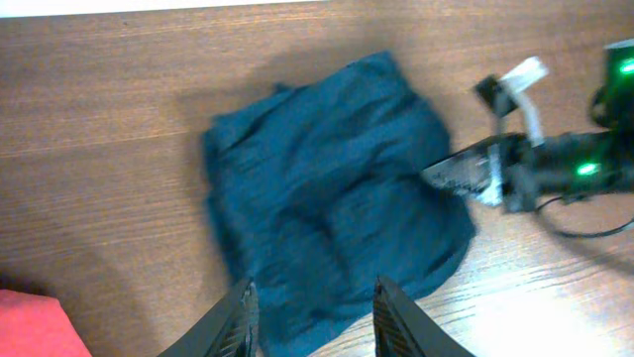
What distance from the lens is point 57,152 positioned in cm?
31.6

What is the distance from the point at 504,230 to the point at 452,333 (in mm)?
144

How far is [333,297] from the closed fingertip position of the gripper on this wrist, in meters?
0.251

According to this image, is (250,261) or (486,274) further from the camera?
(486,274)

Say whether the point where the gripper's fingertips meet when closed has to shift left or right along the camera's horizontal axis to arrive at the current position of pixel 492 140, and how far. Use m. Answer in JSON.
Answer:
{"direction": "right", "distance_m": 0.168}

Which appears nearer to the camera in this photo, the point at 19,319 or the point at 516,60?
the point at 19,319

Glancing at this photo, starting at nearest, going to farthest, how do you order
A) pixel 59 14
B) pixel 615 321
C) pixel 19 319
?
pixel 19 319 → pixel 59 14 → pixel 615 321

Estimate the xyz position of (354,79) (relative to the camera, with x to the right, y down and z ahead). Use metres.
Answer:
(0.042, -0.116, 0.375)

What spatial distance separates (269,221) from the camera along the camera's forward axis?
0.336 meters

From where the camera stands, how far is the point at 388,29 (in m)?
0.422

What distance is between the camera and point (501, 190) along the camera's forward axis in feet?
0.991

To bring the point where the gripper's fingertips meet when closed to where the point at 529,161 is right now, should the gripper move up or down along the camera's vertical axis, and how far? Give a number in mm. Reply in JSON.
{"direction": "up", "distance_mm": 50}

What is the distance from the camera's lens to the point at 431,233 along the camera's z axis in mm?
357

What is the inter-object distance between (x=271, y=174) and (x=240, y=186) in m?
0.035

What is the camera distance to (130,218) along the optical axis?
319 mm

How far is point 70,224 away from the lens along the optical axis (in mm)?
307

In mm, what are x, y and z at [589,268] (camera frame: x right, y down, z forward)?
(360, 118, 422)

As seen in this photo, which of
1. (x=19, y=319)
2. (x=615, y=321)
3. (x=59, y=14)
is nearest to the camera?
(x=19, y=319)

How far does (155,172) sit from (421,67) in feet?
1.140

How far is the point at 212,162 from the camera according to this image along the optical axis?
344 mm

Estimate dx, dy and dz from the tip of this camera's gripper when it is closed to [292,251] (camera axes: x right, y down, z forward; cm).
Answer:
(-2.5, 4.1, 23.8)

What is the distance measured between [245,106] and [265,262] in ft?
0.565

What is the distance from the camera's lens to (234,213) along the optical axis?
0.329m

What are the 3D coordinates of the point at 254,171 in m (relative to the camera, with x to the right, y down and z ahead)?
(-0.067, -0.008, 0.336)

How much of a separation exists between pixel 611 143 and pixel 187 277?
400 millimetres

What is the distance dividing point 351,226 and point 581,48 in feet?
1.555

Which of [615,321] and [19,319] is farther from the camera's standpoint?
[615,321]
